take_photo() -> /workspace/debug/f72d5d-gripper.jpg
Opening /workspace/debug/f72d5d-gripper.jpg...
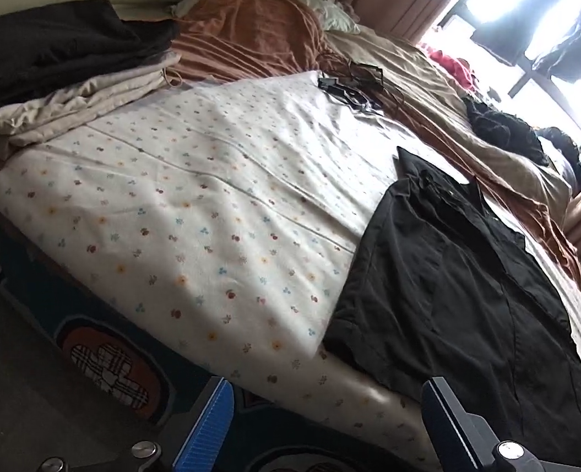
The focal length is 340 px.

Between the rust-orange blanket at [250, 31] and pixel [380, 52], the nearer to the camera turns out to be the rust-orange blanket at [250, 31].
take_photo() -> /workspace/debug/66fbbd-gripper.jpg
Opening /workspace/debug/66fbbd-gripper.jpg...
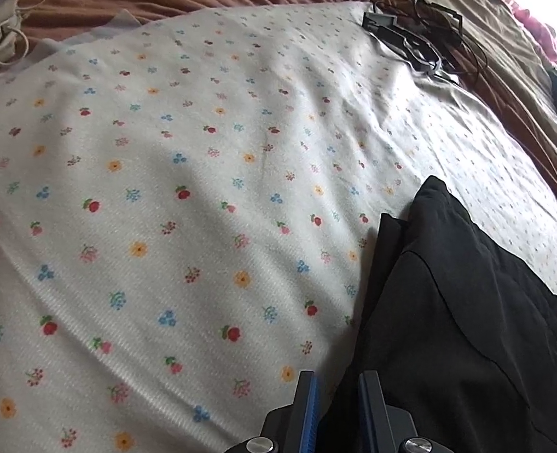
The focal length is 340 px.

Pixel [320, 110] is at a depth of 26.3 centimeters.
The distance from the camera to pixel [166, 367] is 11.7 centimeters.
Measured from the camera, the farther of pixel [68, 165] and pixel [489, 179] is pixel [489, 179].
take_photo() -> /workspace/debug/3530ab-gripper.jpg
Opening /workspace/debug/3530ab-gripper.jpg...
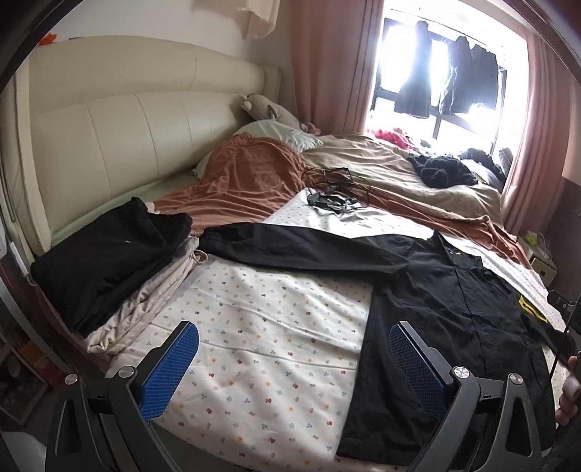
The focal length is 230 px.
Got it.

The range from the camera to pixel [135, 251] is 33.1 centimeters.
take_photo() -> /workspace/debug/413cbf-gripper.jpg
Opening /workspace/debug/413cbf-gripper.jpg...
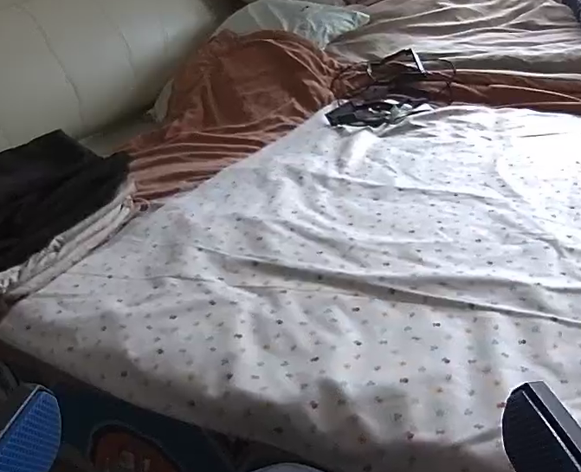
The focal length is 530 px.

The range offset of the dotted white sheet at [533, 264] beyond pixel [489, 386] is 12.9 centimeters.
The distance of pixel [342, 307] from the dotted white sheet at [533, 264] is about 20.8 centimeters.
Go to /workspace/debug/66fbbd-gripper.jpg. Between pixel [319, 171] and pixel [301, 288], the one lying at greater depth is pixel [319, 171].
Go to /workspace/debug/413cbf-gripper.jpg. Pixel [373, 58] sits 134.0 centimeters from the camera.
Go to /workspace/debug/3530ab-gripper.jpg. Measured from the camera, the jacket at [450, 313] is 37.4 centimeters away.
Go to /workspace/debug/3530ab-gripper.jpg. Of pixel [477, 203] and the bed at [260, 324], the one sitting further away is pixel [477, 203].
